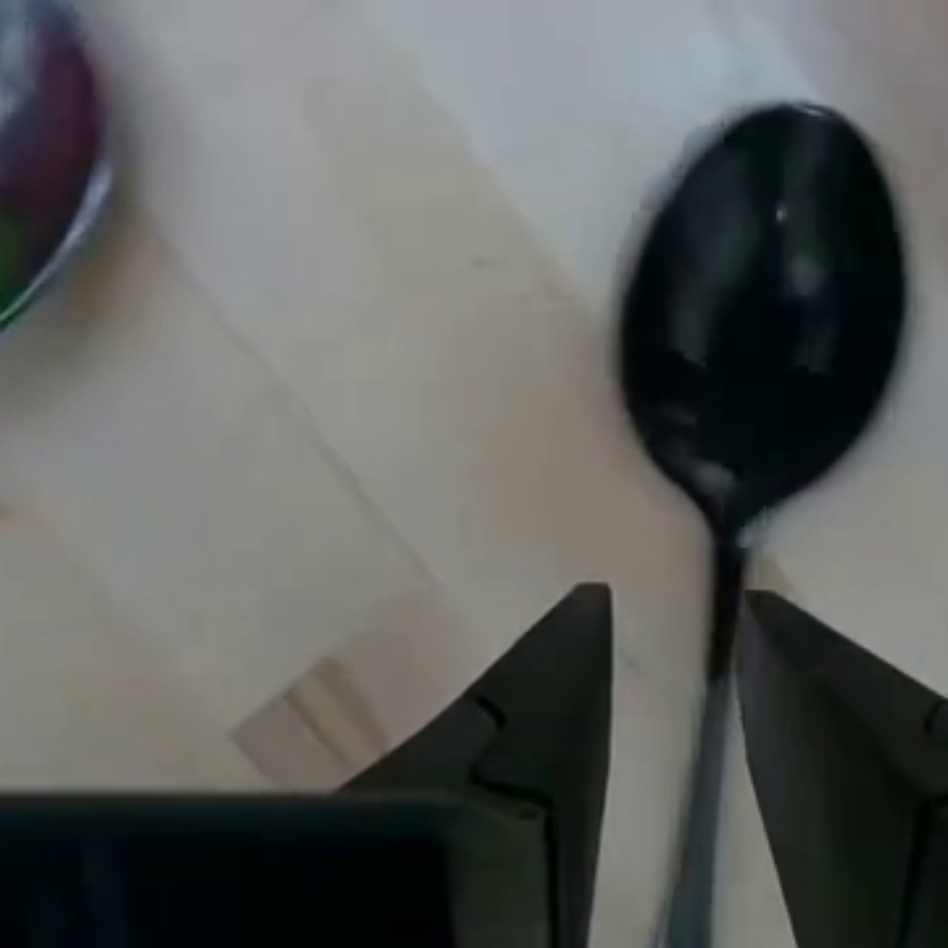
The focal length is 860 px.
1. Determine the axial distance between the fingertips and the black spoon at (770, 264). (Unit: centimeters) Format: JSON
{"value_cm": 1.2}
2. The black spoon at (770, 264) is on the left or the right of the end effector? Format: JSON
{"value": "right"}
